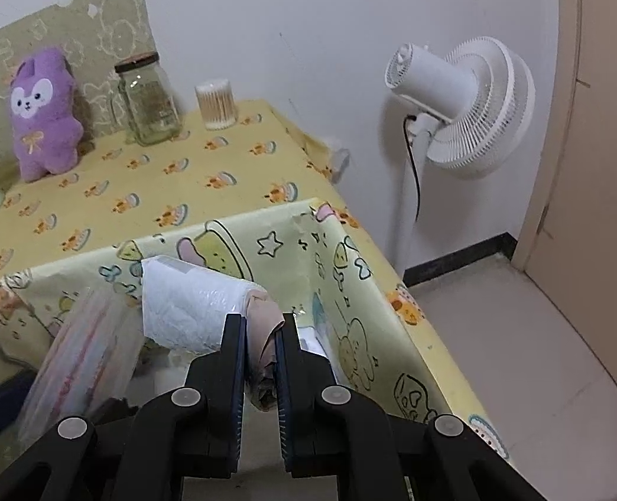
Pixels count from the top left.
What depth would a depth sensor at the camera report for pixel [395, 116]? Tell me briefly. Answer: The camera is 78.5 cm from pixel [395, 116].
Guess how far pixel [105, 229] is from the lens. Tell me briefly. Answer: That's 35.8 cm.
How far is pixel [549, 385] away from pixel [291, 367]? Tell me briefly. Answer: Somewhere around 117.2 cm.
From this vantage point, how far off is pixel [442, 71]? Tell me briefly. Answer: Estimated at 54.8 cm.
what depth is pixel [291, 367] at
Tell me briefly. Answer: That's 9.4 cm.
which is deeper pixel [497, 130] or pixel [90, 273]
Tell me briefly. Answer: Pixel [497, 130] lies farther out.
